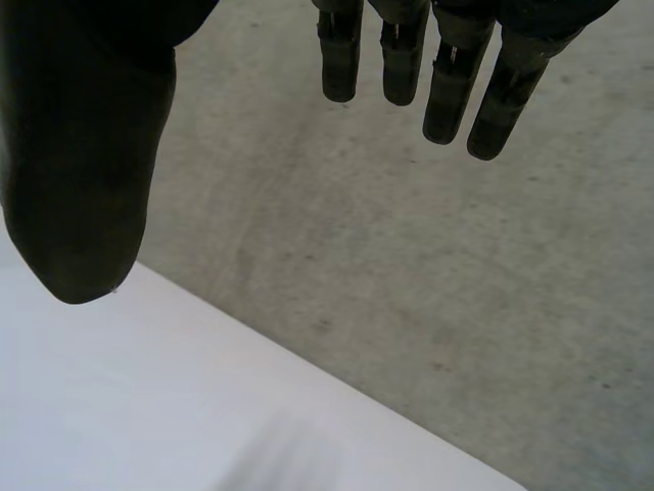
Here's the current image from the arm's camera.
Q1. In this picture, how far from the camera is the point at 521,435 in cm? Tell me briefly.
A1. I'd estimate 64.5 centimetres.

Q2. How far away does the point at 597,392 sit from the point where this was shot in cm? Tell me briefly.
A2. Estimated at 61.7 centimetres.

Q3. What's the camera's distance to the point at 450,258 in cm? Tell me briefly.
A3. 65.3 centimetres from the camera.

